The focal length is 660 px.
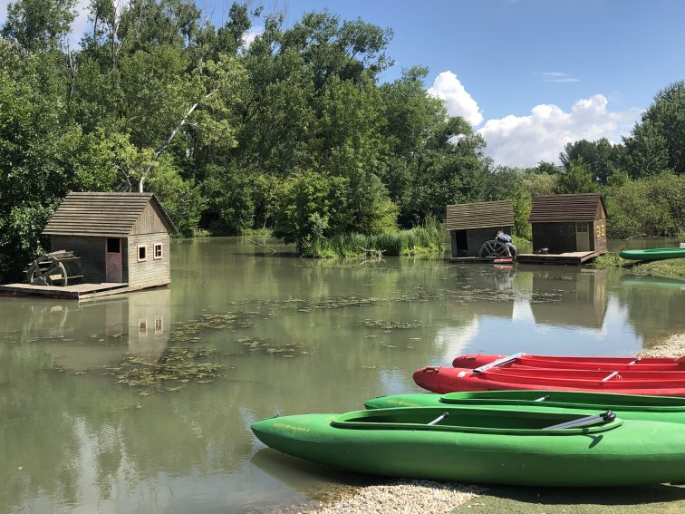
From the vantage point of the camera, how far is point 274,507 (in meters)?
7.71

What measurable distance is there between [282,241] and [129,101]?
626 inches

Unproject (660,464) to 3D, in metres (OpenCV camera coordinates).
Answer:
(3.31, 2.16, 6.96)

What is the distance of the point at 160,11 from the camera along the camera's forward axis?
217ft

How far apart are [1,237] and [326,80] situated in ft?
155

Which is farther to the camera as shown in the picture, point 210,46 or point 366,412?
point 210,46

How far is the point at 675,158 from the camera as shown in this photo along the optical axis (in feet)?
209

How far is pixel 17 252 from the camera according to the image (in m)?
27.2

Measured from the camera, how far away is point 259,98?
65607mm

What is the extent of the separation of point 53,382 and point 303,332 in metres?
6.71

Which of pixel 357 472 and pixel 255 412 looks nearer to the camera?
pixel 357 472

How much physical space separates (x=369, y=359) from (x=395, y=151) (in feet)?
163

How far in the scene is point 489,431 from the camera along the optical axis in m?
7.53

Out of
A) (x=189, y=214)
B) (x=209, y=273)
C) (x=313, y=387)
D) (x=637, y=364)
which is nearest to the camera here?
(x=637, y=364)

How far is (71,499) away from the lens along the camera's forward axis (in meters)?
8.01

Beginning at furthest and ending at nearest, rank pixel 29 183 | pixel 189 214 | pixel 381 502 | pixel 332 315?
pixel 189 214
pixel 29 183
pixel 332 315
pixel 381 502

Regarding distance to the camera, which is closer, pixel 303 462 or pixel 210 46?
pixel 303 462

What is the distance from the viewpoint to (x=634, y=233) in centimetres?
5113

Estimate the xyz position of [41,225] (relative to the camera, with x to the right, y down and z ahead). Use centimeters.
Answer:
(-1241, -131, 2695)

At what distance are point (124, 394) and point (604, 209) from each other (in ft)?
118

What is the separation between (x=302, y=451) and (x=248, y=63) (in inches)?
2412

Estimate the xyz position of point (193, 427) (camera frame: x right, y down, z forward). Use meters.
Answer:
(-2.37, 2.70, 10.49)

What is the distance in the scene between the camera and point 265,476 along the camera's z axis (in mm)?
8617
